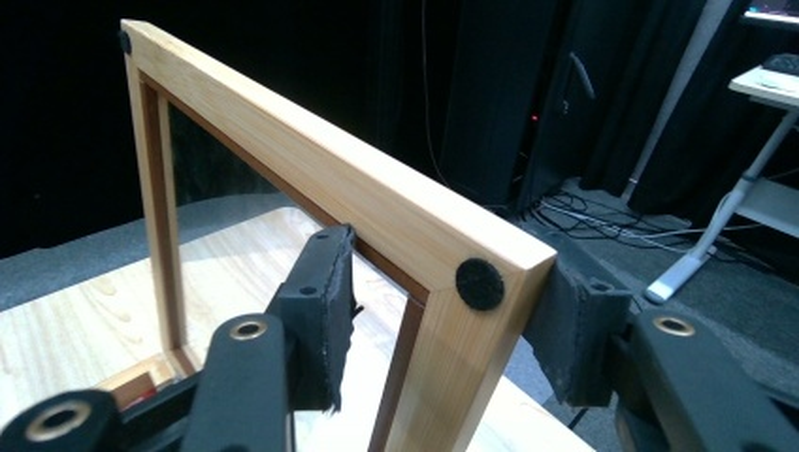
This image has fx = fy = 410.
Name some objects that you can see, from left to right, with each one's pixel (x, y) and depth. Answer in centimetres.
- black cabinet: [538, 85]; 136.8 cm
- white desk: [752, 196]; 135.8 cm

